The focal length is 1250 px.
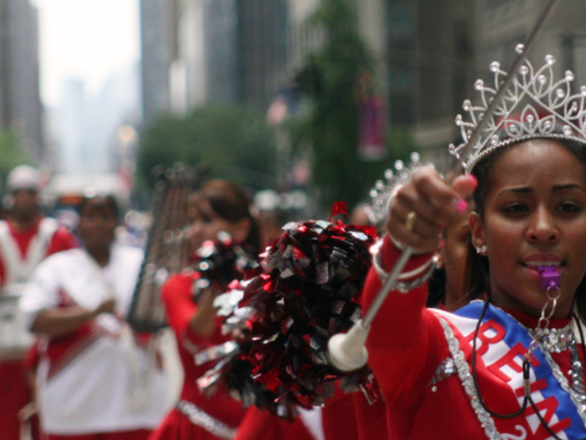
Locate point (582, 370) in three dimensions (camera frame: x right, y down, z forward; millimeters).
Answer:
(559, 290, 2393)

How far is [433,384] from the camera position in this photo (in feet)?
7.27

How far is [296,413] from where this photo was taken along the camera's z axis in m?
3.48

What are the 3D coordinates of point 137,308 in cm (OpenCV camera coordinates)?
(-80, 46, 647)

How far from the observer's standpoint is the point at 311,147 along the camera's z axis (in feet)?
134

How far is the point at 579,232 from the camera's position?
86.8 inches

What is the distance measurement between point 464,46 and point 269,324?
4834cm

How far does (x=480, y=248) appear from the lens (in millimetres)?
2314

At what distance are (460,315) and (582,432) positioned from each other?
31cm

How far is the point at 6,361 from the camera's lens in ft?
29.7

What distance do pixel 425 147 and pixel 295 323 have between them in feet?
192

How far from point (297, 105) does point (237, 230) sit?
66553 mm

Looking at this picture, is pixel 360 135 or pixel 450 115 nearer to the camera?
pixel 360 135

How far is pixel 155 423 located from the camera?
21.7ft

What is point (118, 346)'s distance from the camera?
6557mm

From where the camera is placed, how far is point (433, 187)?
170cm

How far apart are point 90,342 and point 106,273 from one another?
0.38m

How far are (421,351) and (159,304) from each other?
450cm

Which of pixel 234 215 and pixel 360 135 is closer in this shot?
pixel 234 215

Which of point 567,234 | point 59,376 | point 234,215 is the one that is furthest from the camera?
point 59,376

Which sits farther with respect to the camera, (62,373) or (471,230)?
(62,373)

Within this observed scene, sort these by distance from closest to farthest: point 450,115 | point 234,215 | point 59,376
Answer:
point 234,215, point 59,376, point 450,115

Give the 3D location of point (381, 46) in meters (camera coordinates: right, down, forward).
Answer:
(4.81, -9.47, 68.17)
